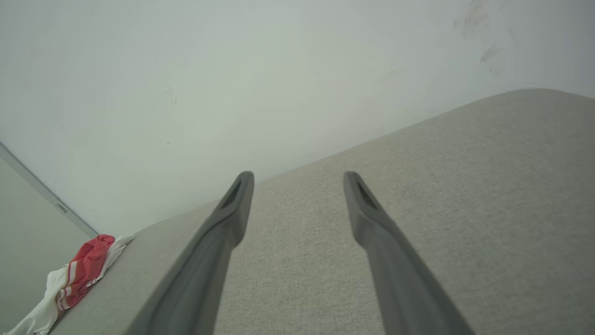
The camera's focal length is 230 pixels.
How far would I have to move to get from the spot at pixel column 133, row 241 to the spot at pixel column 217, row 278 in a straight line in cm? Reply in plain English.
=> I get 69.4 cm.
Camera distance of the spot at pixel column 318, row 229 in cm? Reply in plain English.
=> The spot at pixel column 318, row 229 sits about 29.9 cm away.
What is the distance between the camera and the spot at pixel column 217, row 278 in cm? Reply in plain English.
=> Its depth is about 6.9 cm.
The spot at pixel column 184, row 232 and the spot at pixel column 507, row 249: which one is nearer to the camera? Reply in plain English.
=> The spot at pixel column 507, row 249 sits closer.
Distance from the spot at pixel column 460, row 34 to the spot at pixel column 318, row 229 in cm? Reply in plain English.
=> That's roughly 52.9 cm.
